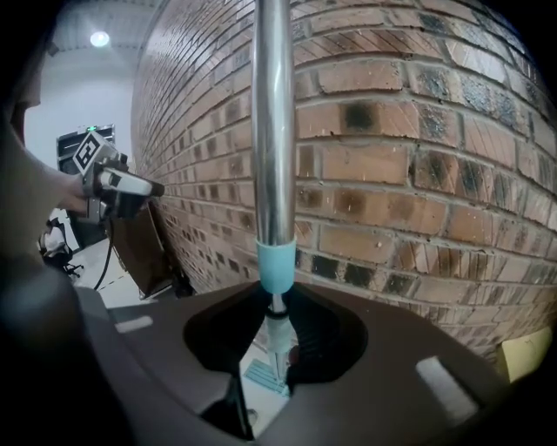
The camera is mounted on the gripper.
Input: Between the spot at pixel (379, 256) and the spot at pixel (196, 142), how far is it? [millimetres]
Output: Roughly 510 mm
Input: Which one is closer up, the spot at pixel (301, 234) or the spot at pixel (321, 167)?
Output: The spot at pixel (321, 167)
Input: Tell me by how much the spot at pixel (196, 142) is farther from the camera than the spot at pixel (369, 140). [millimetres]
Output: Roughly 188 mm
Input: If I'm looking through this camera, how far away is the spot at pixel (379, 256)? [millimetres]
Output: Roughly 169 mm
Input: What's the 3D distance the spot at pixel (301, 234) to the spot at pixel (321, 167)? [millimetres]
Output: Roughly 118 mm
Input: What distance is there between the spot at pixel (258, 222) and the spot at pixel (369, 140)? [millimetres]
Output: Roughly 168 mm
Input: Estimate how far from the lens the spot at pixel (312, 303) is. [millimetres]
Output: Roughly 71 mm
